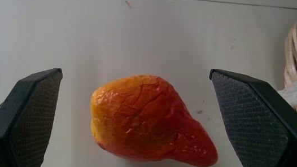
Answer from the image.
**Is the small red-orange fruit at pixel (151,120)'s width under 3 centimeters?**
nope

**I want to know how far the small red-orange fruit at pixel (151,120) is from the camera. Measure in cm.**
11.4 centimeters

